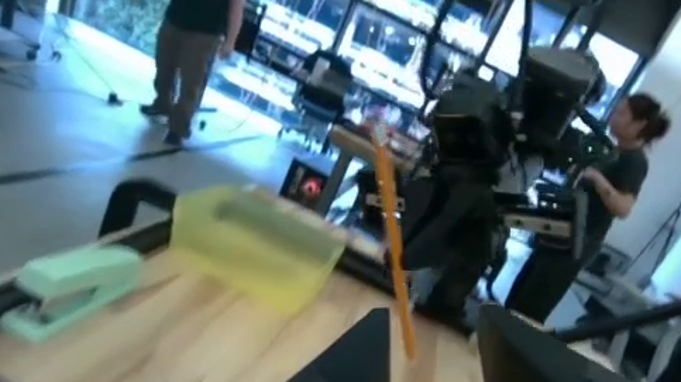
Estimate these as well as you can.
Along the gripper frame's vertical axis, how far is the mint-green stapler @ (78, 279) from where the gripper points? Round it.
Go 9 centimeters down.
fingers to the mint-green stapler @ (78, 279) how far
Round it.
I estimate 35 centimeters.
